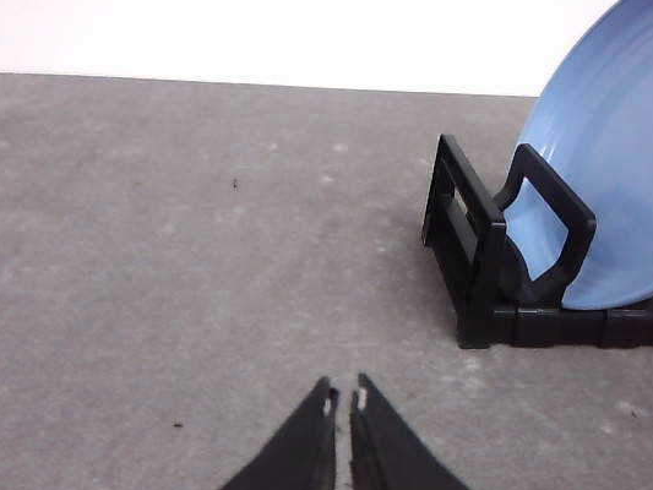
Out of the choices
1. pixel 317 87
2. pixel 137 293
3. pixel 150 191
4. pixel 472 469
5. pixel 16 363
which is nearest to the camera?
pixel 472 469

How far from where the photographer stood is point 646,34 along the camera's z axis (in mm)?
337

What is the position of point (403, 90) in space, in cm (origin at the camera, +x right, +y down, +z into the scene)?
(9.9, -19.8, 71.6)

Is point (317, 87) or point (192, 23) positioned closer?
point (192, 23)

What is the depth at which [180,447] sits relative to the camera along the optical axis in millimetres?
243

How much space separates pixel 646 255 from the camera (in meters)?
0.298

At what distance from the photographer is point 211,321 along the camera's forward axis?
317 millimetres

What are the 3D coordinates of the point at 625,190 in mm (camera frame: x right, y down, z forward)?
(179, -33, 330)

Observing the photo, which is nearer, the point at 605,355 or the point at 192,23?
the point at 605,355

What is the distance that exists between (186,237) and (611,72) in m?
0.304

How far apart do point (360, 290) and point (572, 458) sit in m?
0.152

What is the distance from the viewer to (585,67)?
14.64 inches

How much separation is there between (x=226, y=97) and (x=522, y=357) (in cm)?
48.6

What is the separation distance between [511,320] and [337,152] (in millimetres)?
284

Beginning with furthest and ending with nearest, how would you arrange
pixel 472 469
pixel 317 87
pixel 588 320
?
pixel 317 87
pixel 588 320
pixel 472 469

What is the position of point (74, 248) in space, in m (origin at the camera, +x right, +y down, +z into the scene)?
(-0.166, 0.002, 0.374)

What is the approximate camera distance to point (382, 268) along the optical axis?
0.373 metres

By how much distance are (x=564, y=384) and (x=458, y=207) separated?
0.417 ft

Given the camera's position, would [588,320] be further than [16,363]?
Yes

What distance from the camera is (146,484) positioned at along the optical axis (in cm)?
22.8

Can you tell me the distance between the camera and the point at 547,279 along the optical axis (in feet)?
1.000

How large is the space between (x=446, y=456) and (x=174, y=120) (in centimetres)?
46.1

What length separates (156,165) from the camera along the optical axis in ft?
1.605
